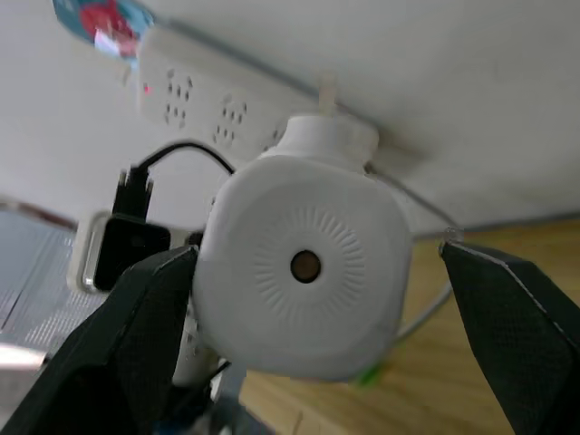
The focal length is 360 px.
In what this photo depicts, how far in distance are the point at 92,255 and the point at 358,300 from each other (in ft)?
0.500

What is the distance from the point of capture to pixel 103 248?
0.608 ft

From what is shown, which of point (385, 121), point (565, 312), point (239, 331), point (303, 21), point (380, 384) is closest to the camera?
point (565, 312)

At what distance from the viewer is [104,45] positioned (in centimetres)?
30.6

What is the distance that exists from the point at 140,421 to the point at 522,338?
0.077 metres

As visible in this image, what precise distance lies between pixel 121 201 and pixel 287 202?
14.7 cm

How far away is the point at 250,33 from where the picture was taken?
246mm

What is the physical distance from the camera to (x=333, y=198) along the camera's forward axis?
92mm

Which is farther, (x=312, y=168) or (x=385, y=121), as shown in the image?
(x=385, y=121)

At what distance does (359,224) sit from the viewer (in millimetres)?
91

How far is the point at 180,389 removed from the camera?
29.2 cm

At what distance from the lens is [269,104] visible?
278 mm

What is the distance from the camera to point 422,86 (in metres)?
0.244

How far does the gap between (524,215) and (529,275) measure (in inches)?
13.02

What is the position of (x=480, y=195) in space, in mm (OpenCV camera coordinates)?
(187, -23, 344)

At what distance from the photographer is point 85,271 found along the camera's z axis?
0.183 m

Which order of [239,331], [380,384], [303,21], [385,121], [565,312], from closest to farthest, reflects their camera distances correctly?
[565,312], [239,331], [303,21], [385,121], [380,384]

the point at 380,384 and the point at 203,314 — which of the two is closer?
the point at 203,314

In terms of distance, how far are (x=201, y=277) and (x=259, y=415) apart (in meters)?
0.656

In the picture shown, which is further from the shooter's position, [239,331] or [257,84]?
[257,84]

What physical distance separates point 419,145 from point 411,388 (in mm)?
255

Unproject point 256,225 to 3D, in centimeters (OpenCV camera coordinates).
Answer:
(-0.8, 0.2, 9.1)

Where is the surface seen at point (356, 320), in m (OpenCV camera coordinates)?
(0.017, 0.025, 0.089)
